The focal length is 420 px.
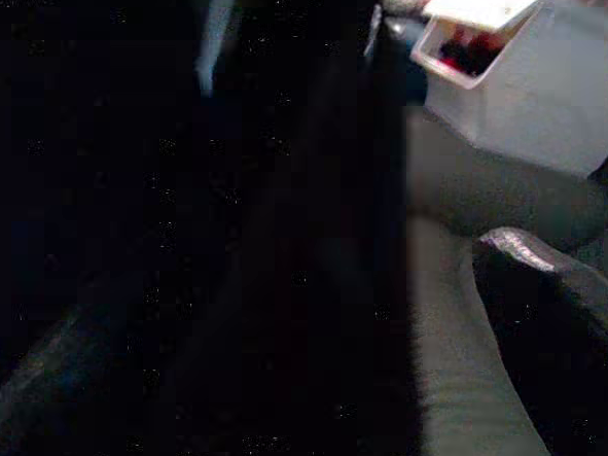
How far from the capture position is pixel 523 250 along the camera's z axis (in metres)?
0.081

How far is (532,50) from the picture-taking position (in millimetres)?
741

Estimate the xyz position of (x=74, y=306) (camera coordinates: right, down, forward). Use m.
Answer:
(-0.036, 0.012, 0.065)

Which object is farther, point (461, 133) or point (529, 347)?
point (461, 133)

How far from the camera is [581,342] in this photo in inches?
2.48

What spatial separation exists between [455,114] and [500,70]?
0.146 meters

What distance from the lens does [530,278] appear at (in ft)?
0.248

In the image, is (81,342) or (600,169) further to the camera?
(600,169)

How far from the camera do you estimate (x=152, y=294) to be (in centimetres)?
6.8

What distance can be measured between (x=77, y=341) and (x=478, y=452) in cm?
49.8

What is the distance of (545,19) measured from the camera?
2.334 feet

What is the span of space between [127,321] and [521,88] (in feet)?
2.911

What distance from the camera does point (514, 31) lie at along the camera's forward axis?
2.452ft

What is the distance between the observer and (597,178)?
904mm

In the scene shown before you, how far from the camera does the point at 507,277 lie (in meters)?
0.084

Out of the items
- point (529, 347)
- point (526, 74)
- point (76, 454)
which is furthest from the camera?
point (526, 74)

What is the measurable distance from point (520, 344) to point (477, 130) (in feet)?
2.753

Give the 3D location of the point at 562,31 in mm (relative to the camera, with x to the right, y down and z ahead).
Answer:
(460, -350, 725)

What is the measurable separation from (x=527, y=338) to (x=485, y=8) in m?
0.894

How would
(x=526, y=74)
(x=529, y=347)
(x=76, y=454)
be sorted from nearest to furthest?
(x=76, y=454)
(x=529, y=347)
(x=526, y=74)

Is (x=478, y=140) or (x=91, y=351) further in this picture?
(x=478, y=140)

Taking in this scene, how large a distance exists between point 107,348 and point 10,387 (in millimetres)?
12

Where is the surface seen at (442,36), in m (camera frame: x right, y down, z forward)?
(0.337, -0.466, 0.994)
